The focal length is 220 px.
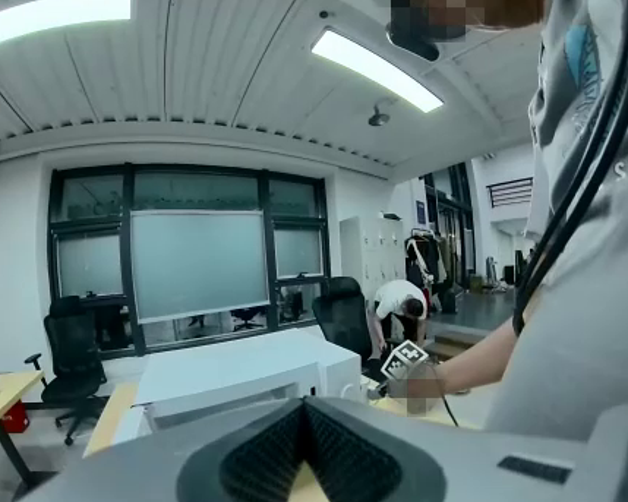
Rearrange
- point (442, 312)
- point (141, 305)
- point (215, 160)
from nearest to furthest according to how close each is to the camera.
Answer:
point (141, 305)
point (215, 160)
point (442, 312)

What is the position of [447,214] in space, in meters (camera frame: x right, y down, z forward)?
(3.509, -1.053, 5.468)

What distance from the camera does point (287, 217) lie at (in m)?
3.218

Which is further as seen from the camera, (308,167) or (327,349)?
(308,167)

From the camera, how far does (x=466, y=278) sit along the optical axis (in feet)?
19.141

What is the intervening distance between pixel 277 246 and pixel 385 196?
2135 mm

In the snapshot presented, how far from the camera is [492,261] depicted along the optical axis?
19.717 feet

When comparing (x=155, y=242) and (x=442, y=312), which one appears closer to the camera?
(x=155, y=242)

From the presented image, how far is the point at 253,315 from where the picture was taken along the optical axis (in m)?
2.827

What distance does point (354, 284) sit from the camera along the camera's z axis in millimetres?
1731

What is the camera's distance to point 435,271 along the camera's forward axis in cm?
366.6

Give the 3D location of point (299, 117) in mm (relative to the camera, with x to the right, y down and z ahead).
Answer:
(-158, -1572, 2470)

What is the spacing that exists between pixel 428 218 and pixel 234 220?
391.2 cm

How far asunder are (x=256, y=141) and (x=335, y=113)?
99.7 cm

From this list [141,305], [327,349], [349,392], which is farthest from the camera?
[141,305]

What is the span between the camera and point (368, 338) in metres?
1.708

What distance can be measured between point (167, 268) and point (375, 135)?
318.6cm

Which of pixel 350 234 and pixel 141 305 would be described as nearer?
pixel 141 305

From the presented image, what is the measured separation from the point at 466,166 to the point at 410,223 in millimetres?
4401

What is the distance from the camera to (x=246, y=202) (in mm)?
3014

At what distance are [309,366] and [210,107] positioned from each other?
2.628m

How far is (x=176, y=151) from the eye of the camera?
2.222 m

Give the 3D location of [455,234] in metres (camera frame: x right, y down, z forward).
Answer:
(3.915, -0.546, 5.640)
